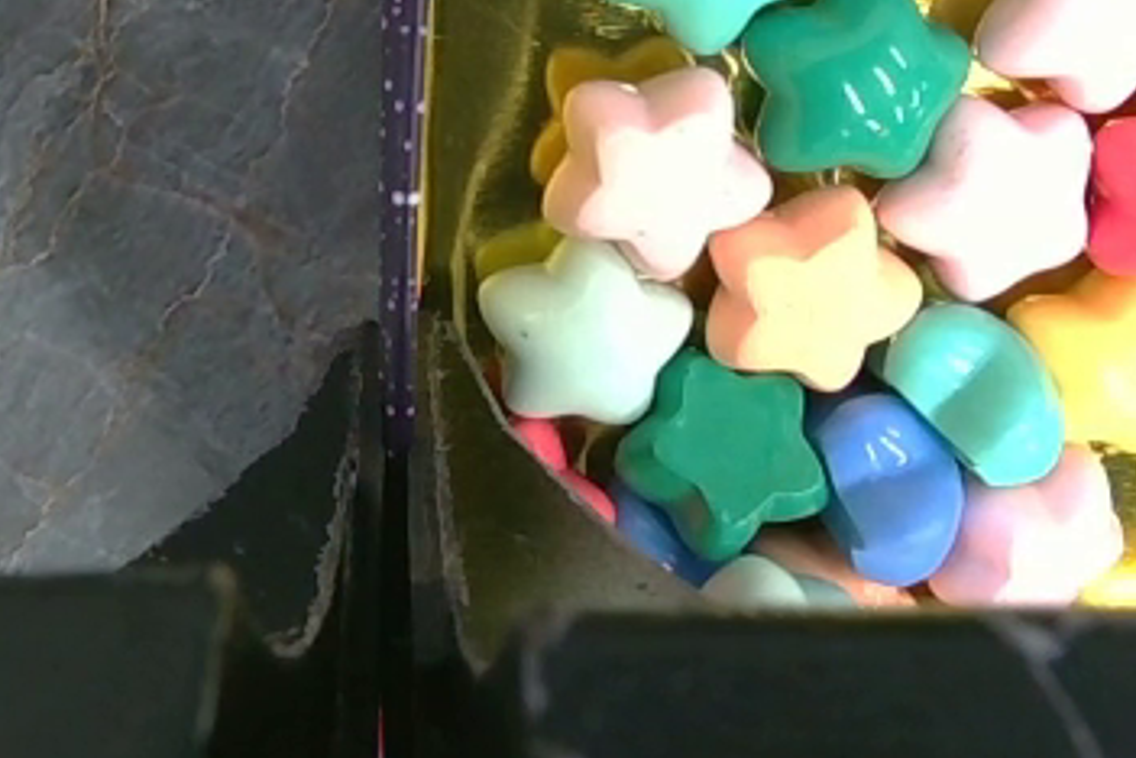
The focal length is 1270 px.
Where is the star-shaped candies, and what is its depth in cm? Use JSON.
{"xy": [820, 257], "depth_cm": 13.7}
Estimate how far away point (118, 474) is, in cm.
16.9
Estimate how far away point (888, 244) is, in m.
0.145
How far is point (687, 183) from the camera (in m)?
0.135
